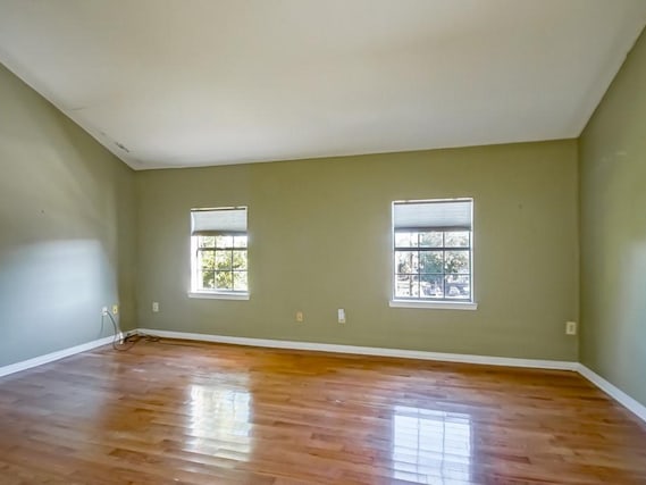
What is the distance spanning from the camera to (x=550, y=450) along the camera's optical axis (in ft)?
7.35

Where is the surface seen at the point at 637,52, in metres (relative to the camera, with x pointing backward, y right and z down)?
(-2.66, 2.28, -1.37)

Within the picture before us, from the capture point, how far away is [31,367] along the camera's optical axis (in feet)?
12.6

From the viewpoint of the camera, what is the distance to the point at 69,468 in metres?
2.10

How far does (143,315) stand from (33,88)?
297cm

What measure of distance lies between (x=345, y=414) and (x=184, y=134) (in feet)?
11.0

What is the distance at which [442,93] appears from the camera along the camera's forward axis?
10.6 ft

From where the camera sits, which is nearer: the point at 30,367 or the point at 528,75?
the point at 528,75

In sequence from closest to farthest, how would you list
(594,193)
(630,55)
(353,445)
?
(353,445)
(630,55)
(594,193)

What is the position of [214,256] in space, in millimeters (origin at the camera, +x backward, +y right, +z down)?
(-4977, -1456, 182)

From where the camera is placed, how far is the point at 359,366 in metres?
3.83

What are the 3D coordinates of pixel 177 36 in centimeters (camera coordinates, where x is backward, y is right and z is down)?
(-289, -113, -159)

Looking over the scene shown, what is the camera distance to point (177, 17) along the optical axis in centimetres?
273

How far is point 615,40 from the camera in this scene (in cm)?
264

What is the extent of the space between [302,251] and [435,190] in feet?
5.52

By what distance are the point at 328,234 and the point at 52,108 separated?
3.29 meters

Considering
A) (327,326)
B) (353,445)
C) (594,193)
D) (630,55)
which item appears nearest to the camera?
(353,445)

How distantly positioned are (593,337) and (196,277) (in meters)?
4.53

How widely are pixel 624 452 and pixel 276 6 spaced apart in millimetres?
3615

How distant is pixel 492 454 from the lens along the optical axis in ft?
7.21

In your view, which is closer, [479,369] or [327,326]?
[479,369]

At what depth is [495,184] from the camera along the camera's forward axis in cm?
386
